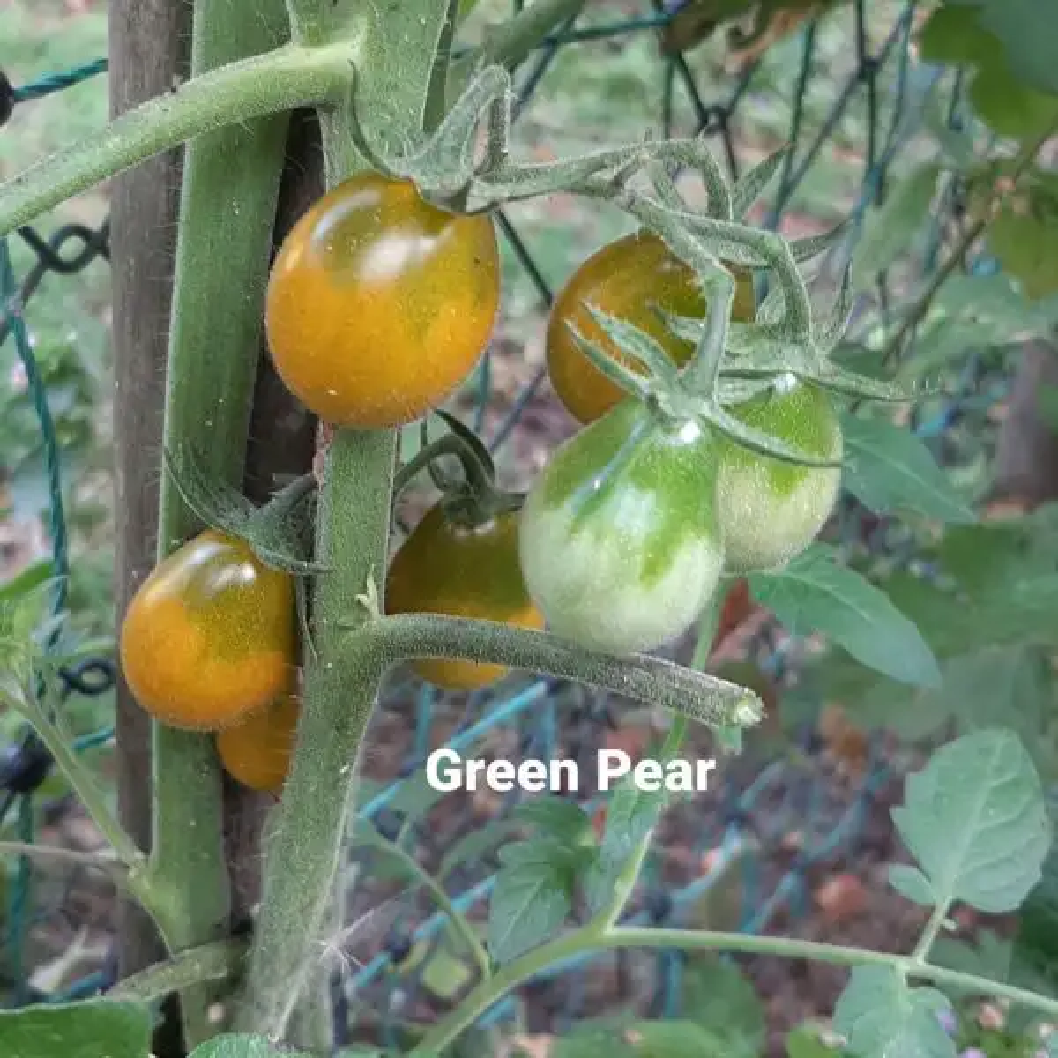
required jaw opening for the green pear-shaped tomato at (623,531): 1.1 inches
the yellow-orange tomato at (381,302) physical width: 1.2 inches
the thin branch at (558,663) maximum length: 2.3 inches
